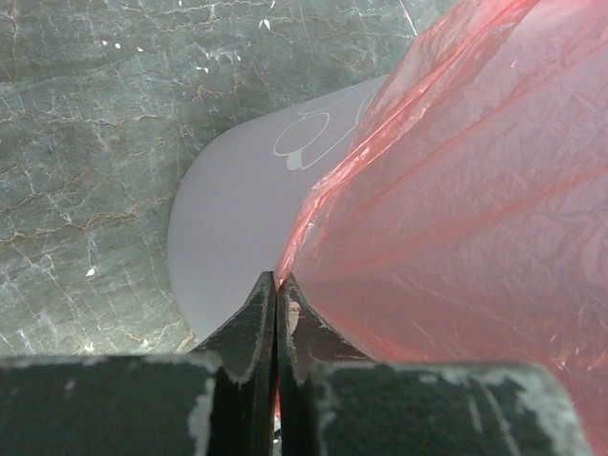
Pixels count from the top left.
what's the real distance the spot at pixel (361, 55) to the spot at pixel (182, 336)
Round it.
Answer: 12in
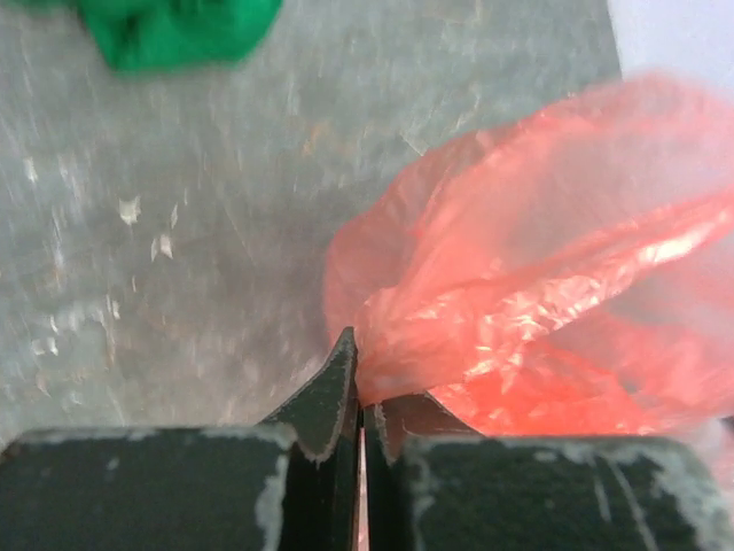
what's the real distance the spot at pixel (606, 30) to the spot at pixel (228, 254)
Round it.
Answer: 23in
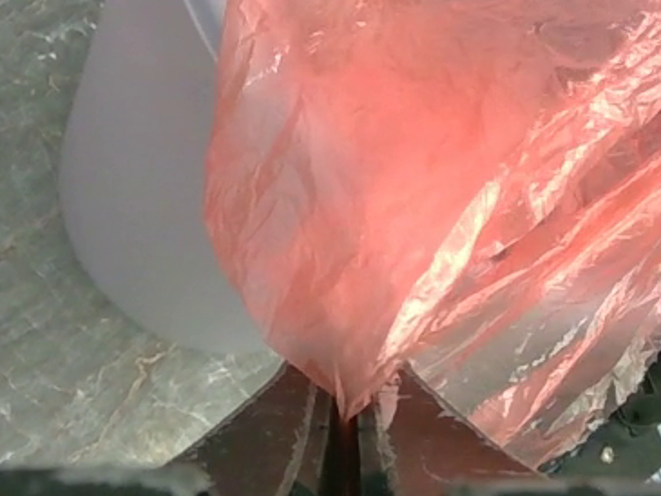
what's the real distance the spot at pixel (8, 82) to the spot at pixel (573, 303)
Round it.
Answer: 14in
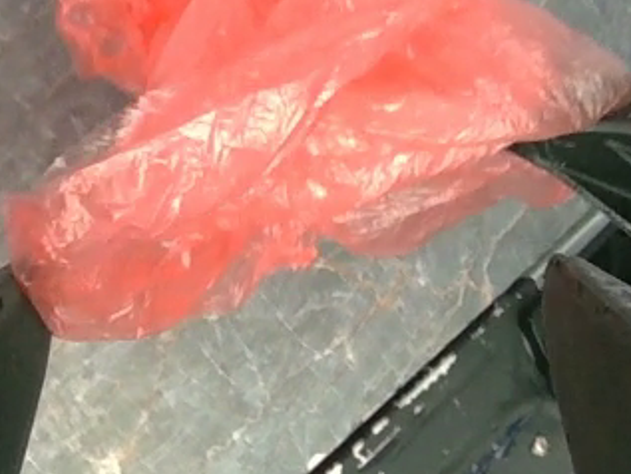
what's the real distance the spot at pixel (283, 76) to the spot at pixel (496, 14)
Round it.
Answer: 3in
